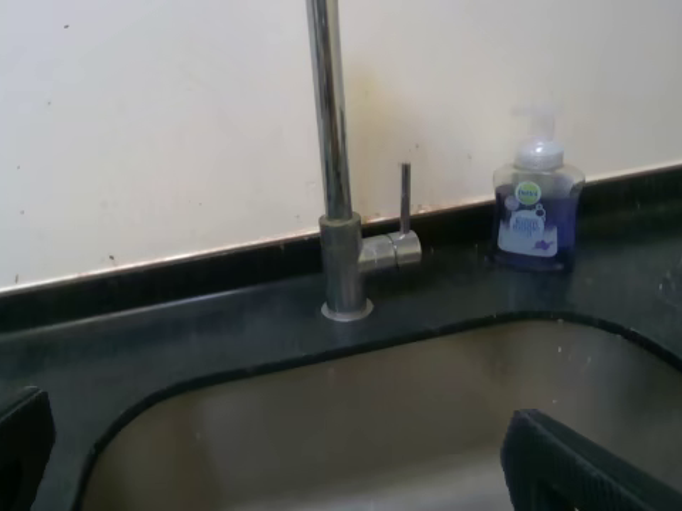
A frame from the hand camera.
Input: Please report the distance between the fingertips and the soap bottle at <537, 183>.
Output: Approximately 44.9 cm.
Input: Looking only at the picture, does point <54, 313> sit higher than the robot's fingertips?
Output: Yes.
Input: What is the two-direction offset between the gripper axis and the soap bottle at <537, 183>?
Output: Move the gripper 24.7 cm right and 7.2 cm down.
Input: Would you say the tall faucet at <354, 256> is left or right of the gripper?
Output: Right for the tall faucet at <354, 256>.
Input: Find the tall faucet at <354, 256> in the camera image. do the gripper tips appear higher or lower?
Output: In the camera image, the gripper tips appear lower than the tall faucet at <354, 256>.
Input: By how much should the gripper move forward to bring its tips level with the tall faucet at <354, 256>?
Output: 30.1 cm from the fingertips.
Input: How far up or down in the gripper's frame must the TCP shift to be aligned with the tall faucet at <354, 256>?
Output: Go 11.8 cm down.
